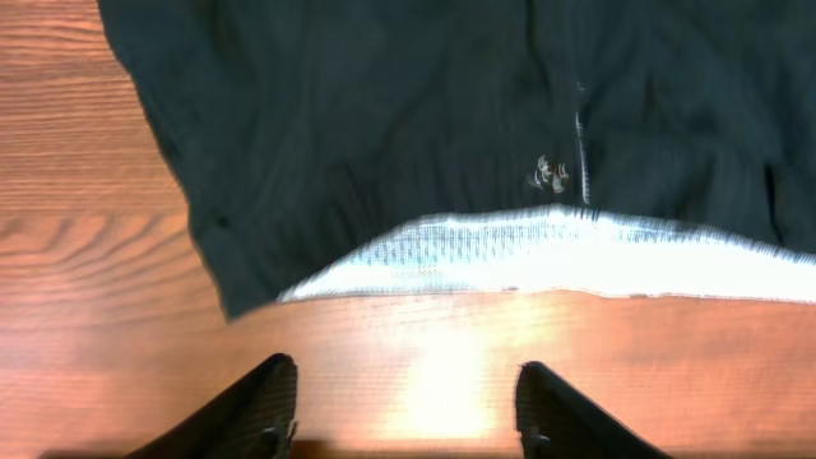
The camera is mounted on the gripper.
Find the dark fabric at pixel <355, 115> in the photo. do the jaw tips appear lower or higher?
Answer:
Lower
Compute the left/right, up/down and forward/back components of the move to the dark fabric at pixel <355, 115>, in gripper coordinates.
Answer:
3.0 centimeters left, 2.9 centimeters up, 16.2 centimeters forward
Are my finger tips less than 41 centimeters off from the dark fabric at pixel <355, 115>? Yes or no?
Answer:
Yes
